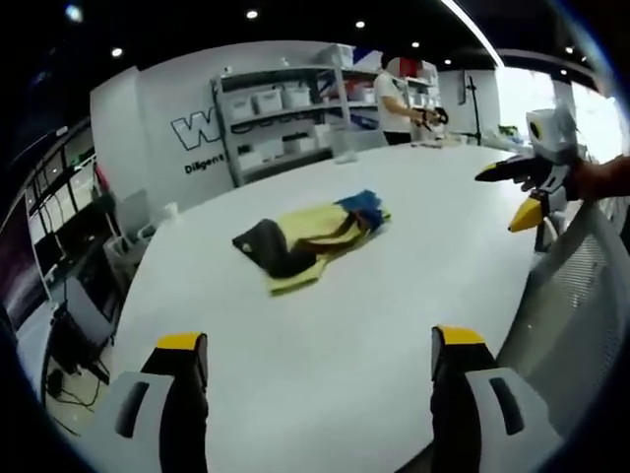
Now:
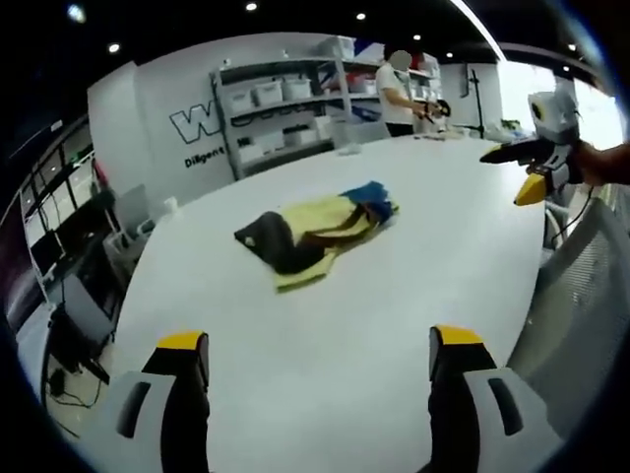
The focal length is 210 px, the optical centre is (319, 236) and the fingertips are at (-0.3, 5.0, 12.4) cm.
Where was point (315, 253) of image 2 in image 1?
[308, 259]
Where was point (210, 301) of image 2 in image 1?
[208, 303]
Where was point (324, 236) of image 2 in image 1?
[317, 243]
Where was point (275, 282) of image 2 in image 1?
[269, 286]
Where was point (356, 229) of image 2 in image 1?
[348, 236]
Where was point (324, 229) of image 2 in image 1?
[317, 236]
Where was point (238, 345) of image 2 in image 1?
[234, 345]
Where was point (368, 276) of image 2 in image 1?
[358, 281]
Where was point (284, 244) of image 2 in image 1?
[279, 251]
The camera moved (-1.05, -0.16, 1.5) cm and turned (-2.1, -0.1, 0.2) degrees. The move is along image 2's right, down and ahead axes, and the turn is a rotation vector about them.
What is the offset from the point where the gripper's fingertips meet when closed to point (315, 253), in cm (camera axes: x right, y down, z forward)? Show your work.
Match in image 1: (308, 259)
Lens distortion: small
With the camera's turn undone = (308, 259) rotated by (2.1, 0.1, -0.2) degrees = (308, 251)
Disparity in x = 308 - 315 = -7 px, too small to triangulate
Depth by eye ≈ 32.2 cm
Right of the camera = (x - centre x) * depth / focal length = (315 - 319) * 32.2 / 210 = -0.6 cm
Down from the camera = (y - centre y) * depth / focal length = (253 - 236) * 32.2 / 210 = 2.6 cm
Offset = (right, down, depth) - fingertips = (-0.6, 2.6, 32.2) - (-0.3, 5.0, 12.4) = (-0.3, -2.4, 19.8) cm
Between the fingers? no
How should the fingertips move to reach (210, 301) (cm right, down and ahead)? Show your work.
Match in image 1: (208, 303)
Lens distortion: too large to triangulate
Depth by eye ≈ 29.4 cm
Right of the camera ≈ -17.6 cm
Down from the camera ≈ 10.4 cm
Offset = (right, down, depth) - fingertips = (-17.6, 10.4, 29.4) - (-0.3, 5.0, 12.4) = (-17.3, 5.4, 17.0) cm
Between the fingers? no
